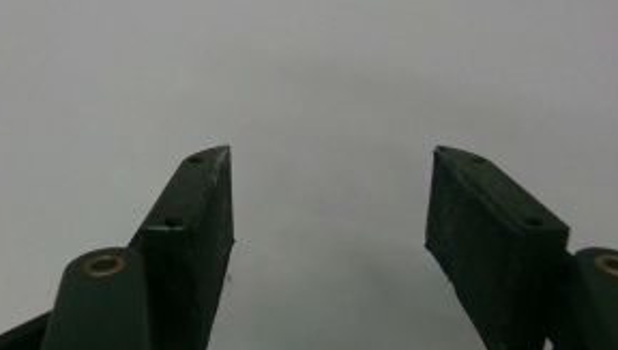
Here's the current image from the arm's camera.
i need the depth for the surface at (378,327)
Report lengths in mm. 115 mm
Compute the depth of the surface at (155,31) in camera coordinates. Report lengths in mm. 165 mm
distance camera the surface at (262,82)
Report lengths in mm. 154 mm
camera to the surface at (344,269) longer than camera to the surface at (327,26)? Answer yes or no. no
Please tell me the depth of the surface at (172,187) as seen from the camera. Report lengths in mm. 81 mm
